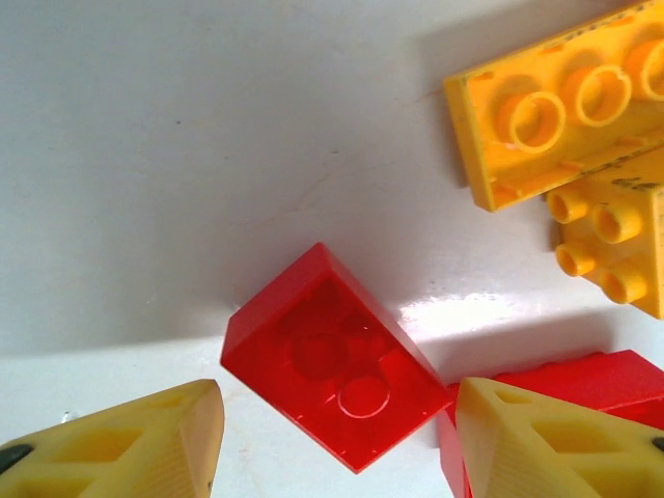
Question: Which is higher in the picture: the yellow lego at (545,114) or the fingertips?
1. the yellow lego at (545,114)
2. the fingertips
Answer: 1. the yellow lego at (545,114)

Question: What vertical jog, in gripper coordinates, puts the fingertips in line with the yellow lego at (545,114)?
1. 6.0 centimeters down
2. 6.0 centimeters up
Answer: 2. 6.0 centimeters up

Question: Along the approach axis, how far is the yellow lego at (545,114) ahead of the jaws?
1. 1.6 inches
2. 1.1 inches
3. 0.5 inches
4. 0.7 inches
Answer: 2. 1.1 inches

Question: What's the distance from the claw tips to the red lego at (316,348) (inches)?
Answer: 0.6 inches.

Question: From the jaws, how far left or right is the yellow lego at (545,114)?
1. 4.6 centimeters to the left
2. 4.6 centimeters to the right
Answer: 2. 4.6 centimeters to the right

